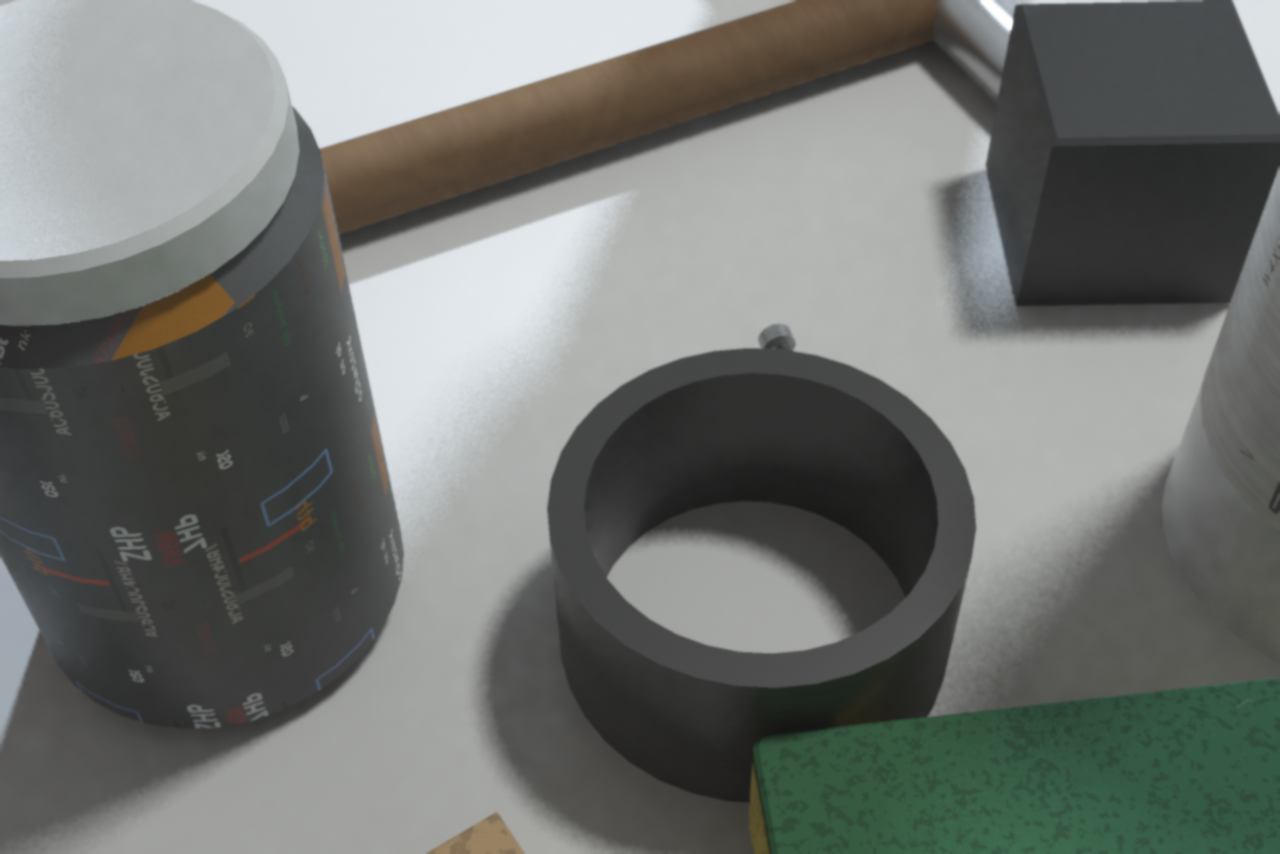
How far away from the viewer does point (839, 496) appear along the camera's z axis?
1.317 feet

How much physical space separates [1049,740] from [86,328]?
0.658 feet

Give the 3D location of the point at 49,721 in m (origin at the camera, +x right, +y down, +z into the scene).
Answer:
(-0.135, 0.068, 0.377)

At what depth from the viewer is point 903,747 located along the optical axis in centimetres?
33.1

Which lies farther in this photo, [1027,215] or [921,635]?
[1027,215]

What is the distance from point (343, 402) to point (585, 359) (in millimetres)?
125

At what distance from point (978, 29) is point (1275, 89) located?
0.099 m

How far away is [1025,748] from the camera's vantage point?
13.00 inches

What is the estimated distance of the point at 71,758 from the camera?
37.0 centimetres

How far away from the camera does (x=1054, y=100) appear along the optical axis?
0.422m

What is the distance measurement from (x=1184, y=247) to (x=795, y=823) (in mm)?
208

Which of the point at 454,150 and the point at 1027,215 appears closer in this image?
the point at 1027,215

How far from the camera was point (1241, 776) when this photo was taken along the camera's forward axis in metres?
0.325

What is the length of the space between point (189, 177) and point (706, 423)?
15.0cm

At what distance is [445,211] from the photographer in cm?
48.7

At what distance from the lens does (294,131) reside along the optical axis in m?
0.299

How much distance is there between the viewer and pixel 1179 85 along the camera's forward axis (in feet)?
1.395

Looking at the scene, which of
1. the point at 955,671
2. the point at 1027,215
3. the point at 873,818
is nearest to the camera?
the point at 873,818

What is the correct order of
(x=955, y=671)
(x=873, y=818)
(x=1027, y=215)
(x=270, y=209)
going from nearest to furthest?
(x=270, y=209) < (x=873, y=818) < (x=955, y=671) < (x=1027, y=215)

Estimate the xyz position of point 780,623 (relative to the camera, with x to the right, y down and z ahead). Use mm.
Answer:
(33, 47, 391)

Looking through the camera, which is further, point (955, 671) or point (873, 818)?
point (955, 671)

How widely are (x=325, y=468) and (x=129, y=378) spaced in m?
0.058

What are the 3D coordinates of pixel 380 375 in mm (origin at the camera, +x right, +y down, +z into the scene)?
(-70, -14, 445)
